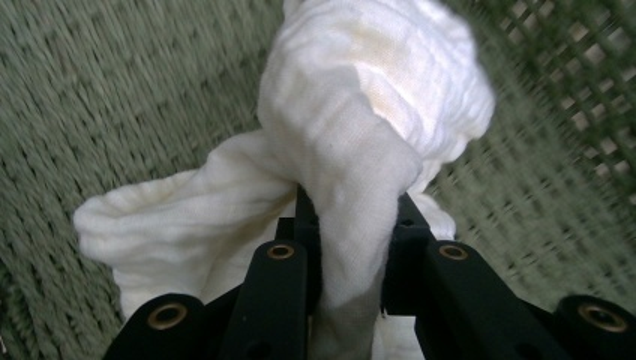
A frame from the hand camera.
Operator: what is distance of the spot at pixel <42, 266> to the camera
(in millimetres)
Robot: 139 millimetres.
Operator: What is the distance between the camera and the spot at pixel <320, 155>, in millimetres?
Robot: 88 millimetres.
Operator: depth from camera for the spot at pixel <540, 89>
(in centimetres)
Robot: 16.0 centimetres.
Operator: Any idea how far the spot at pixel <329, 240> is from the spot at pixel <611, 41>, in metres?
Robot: 0.139 metres.
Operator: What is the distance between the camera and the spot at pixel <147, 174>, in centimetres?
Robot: 14.9 centimetres.
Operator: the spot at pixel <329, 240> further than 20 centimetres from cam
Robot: No.
